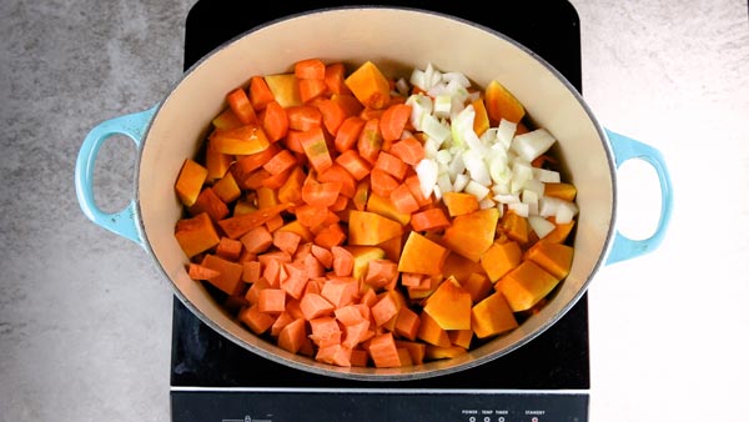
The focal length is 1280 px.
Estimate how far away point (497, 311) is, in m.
0.820
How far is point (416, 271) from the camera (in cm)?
82.5
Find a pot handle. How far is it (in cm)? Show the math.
Location: (88, 166)
Edges: (104, 227), (115, 117)
Span in the image = √((115 − 104)² + (227 − 117)²) = 111 px
True span ≈ 6.9 cm
Depth = focal length × true span / span in the image = 1280 × 6.9 / 111 = 79.6 cm
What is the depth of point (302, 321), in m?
0.822
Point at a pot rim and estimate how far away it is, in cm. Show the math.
Location: (415, 368)
Edges: (141, 230), (613, 226)
Span in the image = √((613 − 141)² + (230 − 226)²) = 472 px
True span ≈ 28.7 cm
Depth = focal length × true span / span in the image = 1280 × 28.7 / 472 = 77.8 cm
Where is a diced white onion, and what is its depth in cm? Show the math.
Location: (532, 144)
Edges: (512, 149), (553, 137)
Span in the image = √((553 − 512)² + (149 − 137)²) = 43 px
True span ≈ 2.9 cm
Depth = focal length × true span / span in the image = 1280 × 2.9 / 43 = 86.3 cm
